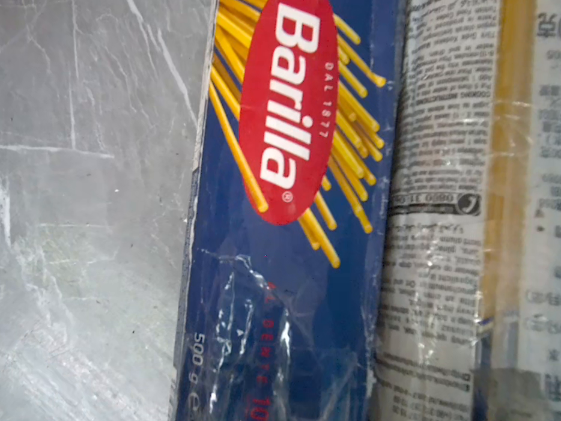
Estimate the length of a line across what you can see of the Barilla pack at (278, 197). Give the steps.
Physical span ~ 6.7 cm
Edge pixels: (192, 189), (386, 209)
Span in the image = sqrt((386 - 192)**2 + (209 - 189)**2) = 195 px
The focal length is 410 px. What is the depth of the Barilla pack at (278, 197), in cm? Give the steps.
Distance from the camera = focal length * physical span / span in the image = 410 * 6.7 / 195 = 14.1 cm
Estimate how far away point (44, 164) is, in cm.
19.5
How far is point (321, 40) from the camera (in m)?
0.140
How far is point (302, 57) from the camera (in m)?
0.139
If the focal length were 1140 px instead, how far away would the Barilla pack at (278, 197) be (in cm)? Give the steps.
Distance from the camera = focal length * physical span / span in the image = 1140 * 6.7 / 195 = 39.2 cm
